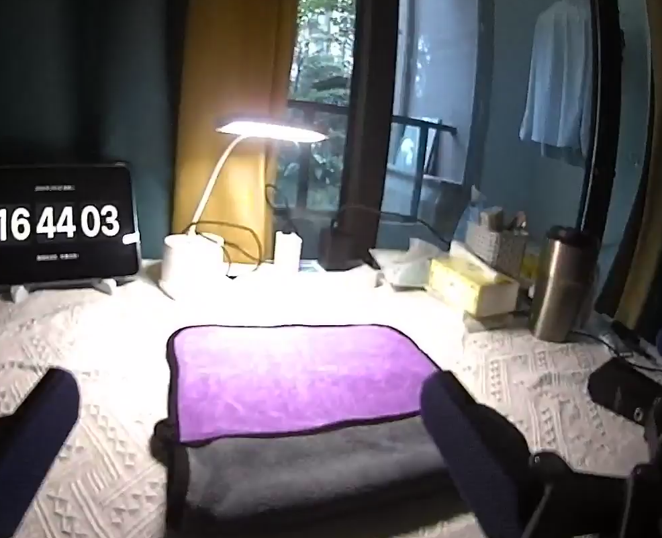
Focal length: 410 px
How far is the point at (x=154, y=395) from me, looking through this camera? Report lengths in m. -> Approximately 0.34 metres.
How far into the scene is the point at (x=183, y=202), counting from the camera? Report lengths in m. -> Maybe 0.61 metres.
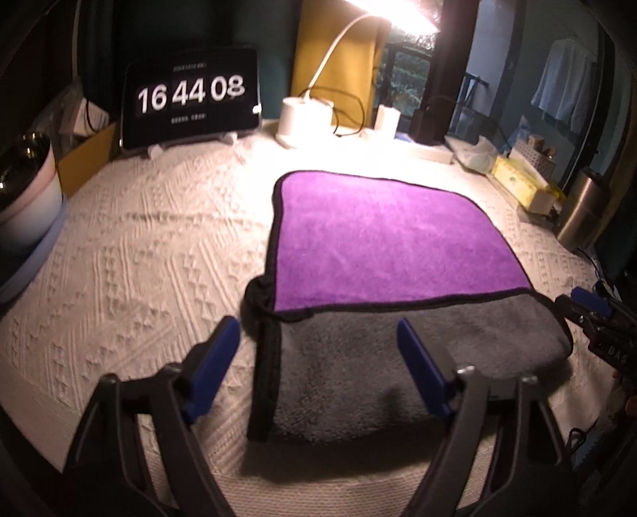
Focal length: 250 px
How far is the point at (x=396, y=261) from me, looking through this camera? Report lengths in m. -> Approximately 0.21 metres.
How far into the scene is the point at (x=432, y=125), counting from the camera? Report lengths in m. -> Maybe 0.38 metres.
